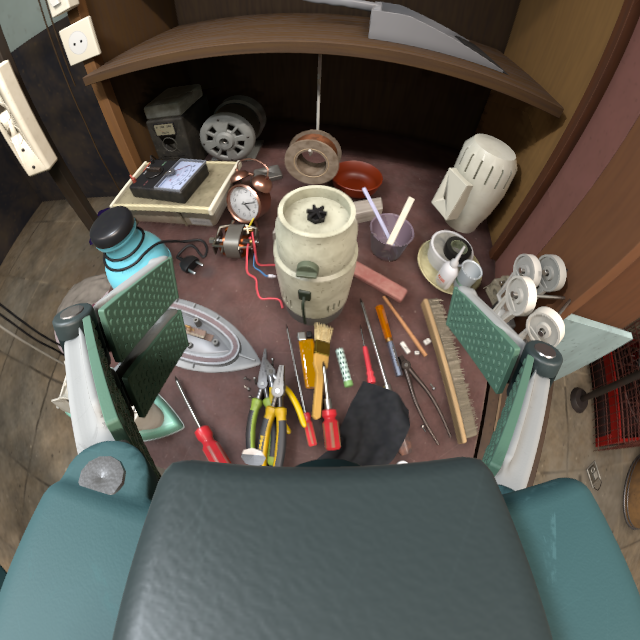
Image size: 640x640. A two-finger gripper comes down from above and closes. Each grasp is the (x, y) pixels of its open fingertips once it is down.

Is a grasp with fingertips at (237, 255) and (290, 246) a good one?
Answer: No

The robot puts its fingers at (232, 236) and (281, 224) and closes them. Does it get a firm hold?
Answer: No

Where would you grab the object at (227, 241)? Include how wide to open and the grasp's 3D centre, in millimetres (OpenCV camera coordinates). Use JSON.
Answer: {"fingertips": [[223, 234], [261, 255]], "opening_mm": 90, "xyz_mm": [-133, -128, 500]}

